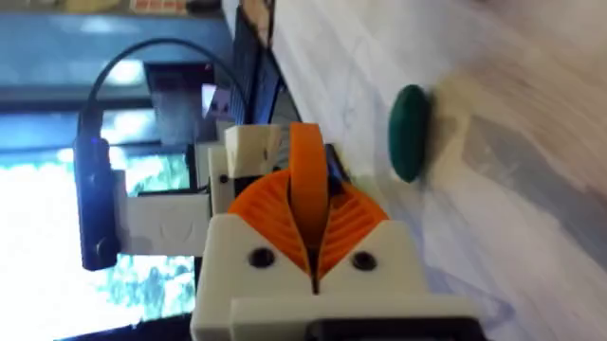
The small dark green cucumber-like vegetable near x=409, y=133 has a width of 4cm.
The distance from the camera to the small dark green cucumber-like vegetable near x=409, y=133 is 31cm.
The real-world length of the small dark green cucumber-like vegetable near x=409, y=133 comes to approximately 9cm.
